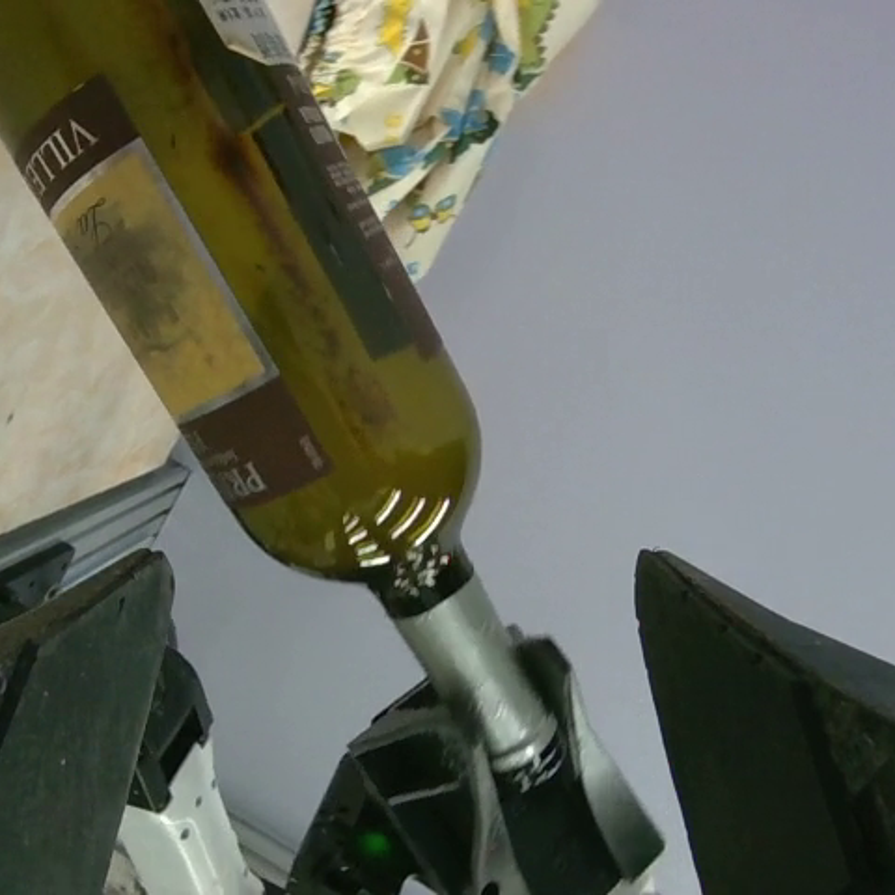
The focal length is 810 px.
Give the lateral move that would center the gripper on the wine bottle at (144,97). Give it in metres. 0.055 metres to the left
Along the tool's pointing axis, how far past the tip is the wine bottle in metres? 0.088 metres
